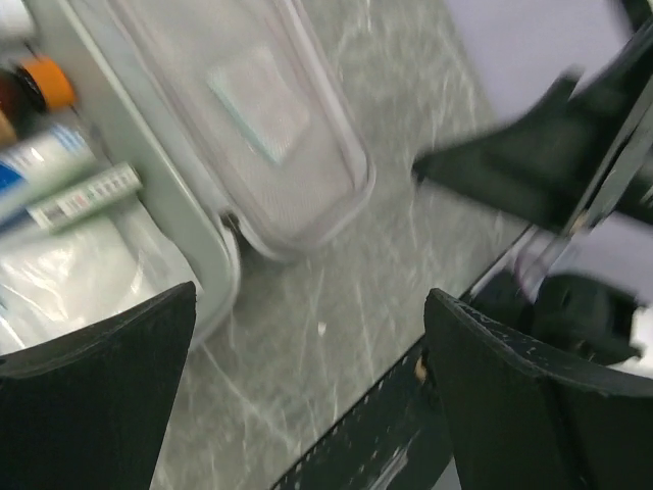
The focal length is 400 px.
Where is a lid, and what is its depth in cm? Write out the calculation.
Pixel: (57, 92)
Endpoints: (38, 88), (62, 73)
Span in the image = sqrt((62 - 38)**2 + (88 - 73)**2) = 28 px
Physical span ~ 1.6 cm
Distance = focal length * physical span / span in the image = 400 * 1.6 / 28 = 22.9 cm
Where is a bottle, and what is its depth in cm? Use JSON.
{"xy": [37, 87], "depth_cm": 22.5}
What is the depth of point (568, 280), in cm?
36.1
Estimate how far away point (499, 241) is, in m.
0.53
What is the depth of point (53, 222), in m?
0.21
